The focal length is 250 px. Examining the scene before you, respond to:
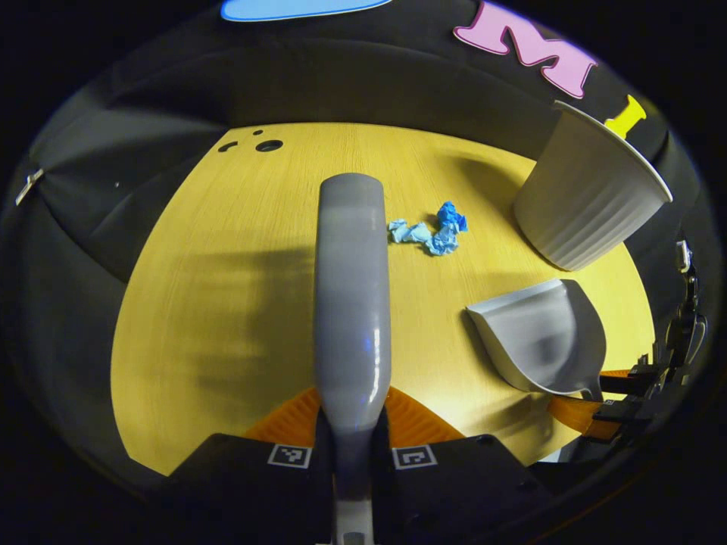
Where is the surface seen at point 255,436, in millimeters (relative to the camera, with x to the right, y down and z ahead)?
(-45, 78, 72)

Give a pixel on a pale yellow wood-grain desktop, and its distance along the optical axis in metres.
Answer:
[234, 303], 0.223 metres

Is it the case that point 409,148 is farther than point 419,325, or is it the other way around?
point 409,148

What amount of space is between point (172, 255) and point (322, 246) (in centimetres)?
25.6

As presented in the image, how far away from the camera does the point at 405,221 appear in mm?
294

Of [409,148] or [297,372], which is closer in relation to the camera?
[297,372]

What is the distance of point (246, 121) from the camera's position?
410 mm

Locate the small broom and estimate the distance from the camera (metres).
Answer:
(352, 288), 0.114 metres

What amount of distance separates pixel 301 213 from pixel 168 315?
0.716 feet

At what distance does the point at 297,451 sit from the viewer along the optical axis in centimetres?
6.2

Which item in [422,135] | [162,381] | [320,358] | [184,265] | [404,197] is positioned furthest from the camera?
[422,135]

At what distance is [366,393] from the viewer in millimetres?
99

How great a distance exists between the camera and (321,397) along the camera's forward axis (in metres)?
0.102

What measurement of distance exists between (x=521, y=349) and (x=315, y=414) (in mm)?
246

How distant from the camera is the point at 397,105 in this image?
415 millimetres

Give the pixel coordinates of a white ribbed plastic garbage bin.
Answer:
(582, 197)

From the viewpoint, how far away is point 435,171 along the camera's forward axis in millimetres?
380

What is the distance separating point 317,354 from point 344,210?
0.283 ft

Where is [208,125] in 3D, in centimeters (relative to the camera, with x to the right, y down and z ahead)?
(-36.7, -40.7, 38.8)

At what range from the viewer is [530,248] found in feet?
1.042
